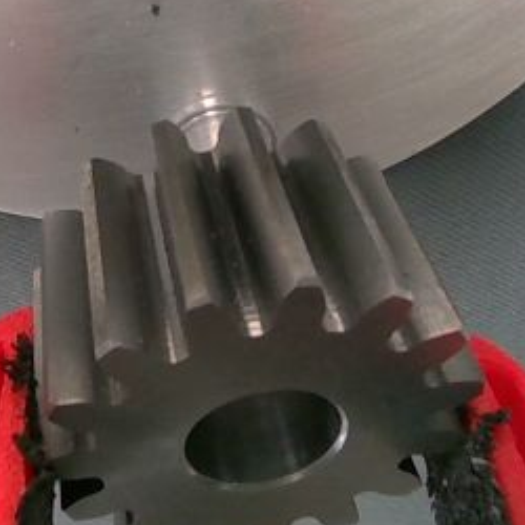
will need to grip the gear @ column 253, row 349, how wide is it
Use m. No need to be exact.
Answer: My estimate is 0.04 m.
the depth at the gear @ column 253, row 349, in m? No need to be exact.
Answer: Depth: 0.07 m.
